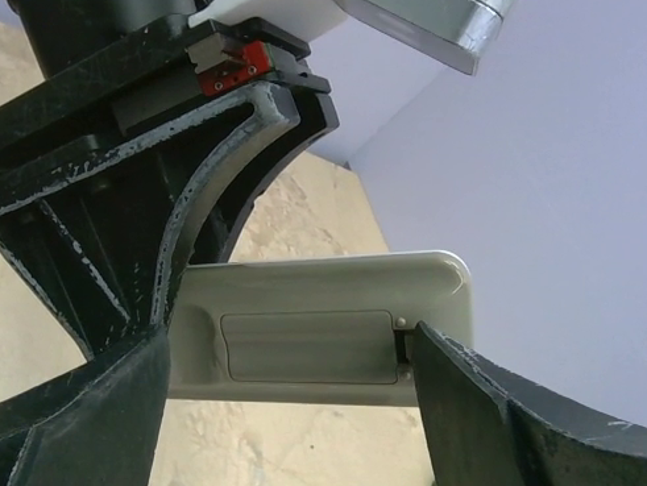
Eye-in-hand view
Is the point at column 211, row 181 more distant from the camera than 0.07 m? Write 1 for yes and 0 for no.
1
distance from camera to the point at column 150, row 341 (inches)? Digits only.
4.9
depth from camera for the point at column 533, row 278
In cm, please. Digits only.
67.6
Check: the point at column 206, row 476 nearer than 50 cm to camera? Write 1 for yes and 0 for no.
1
